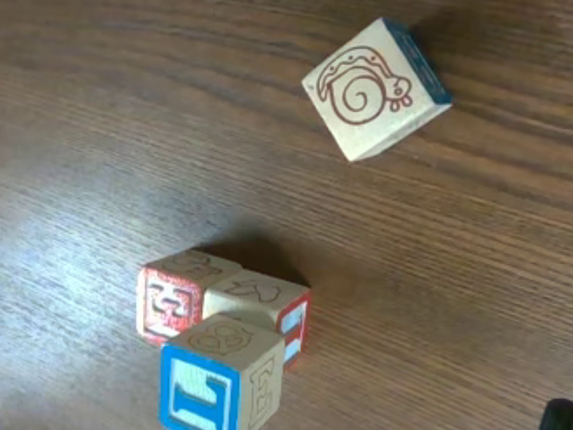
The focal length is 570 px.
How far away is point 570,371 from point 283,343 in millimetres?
93

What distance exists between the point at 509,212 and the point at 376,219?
0.04m

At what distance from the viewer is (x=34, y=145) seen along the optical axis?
27.4cm

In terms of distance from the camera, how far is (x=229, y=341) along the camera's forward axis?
0.18 meters

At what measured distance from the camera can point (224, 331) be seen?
0.19m

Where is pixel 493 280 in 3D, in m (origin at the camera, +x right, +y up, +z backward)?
(0.069, -0.022, -0.191)

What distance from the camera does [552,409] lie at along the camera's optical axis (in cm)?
9.3

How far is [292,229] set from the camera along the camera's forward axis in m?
0.22

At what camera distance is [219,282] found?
0.695 ft

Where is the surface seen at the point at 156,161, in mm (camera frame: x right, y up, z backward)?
(-56, 23, -243)

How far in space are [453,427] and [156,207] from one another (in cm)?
14.8

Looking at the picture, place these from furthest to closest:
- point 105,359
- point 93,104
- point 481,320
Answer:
point 105,359 > point 93,104 > point 481,320

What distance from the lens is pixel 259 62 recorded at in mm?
214

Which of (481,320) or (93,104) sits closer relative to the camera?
(481,320)

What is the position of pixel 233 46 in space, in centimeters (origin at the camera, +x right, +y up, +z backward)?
(-2.1, 6.5, -21.8)

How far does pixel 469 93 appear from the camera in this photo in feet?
0.60

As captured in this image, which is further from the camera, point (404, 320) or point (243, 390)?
point (404, 320)

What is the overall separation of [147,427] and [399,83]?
0.20 metres

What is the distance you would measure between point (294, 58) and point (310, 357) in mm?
115

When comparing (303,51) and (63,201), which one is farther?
(63,201)

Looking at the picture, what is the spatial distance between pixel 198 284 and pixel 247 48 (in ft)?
0.30

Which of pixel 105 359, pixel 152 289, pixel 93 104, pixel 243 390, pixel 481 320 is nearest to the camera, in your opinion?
pixel 243 390

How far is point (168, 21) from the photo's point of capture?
22.9 cm
